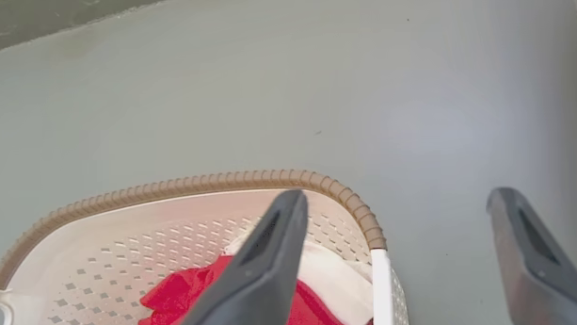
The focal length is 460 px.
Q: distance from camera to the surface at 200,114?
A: 552mm
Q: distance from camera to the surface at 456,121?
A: 404mm
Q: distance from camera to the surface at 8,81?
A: 752mm
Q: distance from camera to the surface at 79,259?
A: 376mm
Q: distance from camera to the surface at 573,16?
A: 395mm
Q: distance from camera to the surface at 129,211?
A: 349mm
